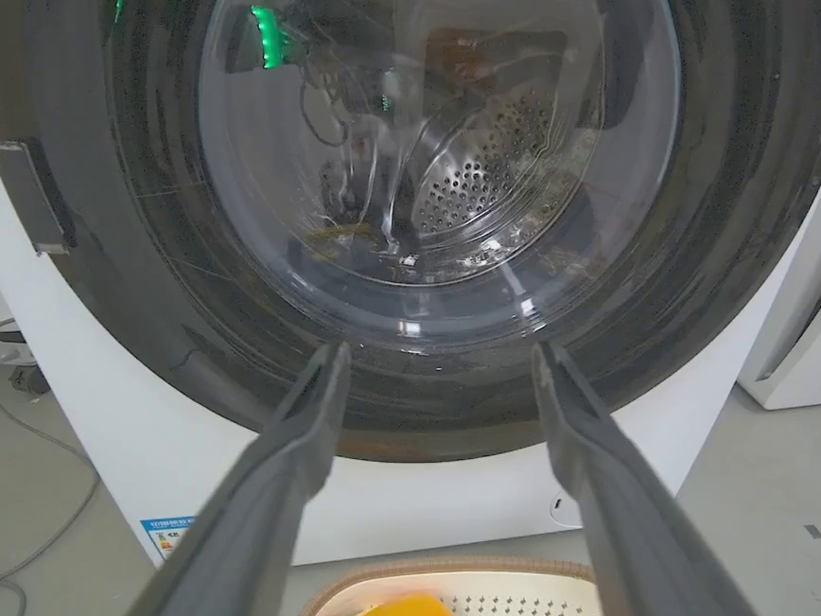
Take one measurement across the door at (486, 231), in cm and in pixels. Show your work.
Real size ≈ 48.8 cm
Edges: (26, 231), (796, 231)
Size in pixels = 796 − 26 = 770 px
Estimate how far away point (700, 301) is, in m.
0.349
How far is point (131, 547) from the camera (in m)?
0.571
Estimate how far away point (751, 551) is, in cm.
58.3
